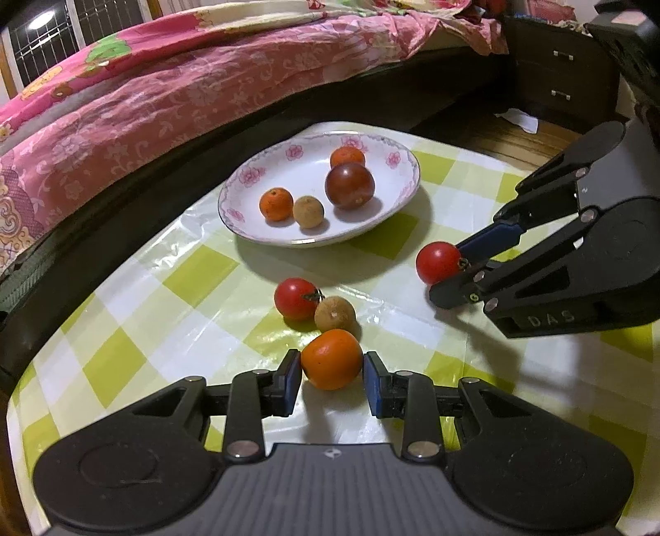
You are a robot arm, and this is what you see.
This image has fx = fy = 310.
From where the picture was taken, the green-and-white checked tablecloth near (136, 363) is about 19.3 centimeters away.
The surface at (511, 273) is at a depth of 11.5 centimeters.
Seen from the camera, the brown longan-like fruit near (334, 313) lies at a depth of 17.8 centimeters.
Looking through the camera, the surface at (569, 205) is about 12.1 centimeters away.
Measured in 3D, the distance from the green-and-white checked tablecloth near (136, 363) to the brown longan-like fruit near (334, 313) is 15.7 centimeters.
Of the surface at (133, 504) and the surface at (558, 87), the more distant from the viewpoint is the surface at (558, 87).
